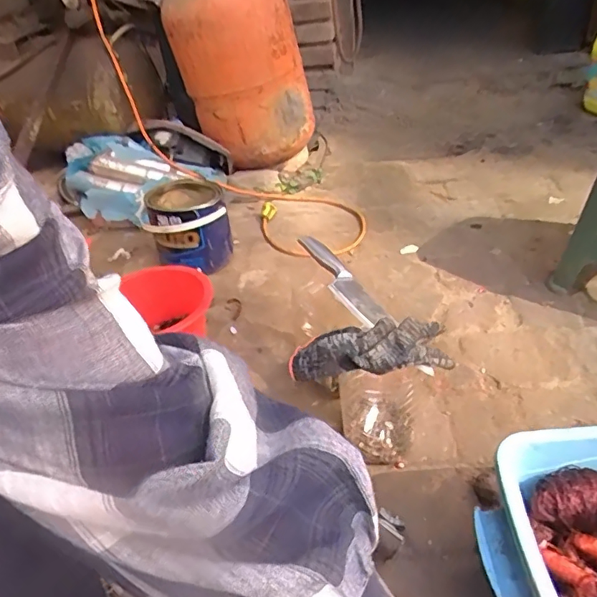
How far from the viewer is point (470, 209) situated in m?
1.170

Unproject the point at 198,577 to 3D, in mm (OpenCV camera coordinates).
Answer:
(-42, 116, 215)

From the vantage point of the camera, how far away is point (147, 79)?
140.3 cm

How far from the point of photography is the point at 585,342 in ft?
2.523

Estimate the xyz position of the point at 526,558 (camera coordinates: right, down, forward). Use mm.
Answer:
(182, 207, 408)

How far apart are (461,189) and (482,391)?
0.672 meters

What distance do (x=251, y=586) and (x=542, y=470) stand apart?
1.288 feet

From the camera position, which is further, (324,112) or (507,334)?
(324,112)

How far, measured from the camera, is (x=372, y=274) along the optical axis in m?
1.005

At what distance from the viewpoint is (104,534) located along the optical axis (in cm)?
21.0

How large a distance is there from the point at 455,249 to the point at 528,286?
18.5cm

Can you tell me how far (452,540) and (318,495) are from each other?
0.373 metres

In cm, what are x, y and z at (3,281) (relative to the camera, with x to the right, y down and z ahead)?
(-10.8, -0.6, 18.8)

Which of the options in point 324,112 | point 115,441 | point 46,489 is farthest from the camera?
point 324,112

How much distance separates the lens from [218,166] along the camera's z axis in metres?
1.310

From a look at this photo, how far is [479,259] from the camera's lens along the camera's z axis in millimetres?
1012

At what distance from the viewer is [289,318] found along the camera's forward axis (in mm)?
913

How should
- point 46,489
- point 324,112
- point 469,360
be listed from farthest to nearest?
point 324,112 → point 469,360 → point 46,489

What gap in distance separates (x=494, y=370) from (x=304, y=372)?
33.8 centimetres

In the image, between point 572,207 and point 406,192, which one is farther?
point 406,192

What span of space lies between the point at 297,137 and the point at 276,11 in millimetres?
300

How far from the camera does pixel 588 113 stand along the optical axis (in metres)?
1.463
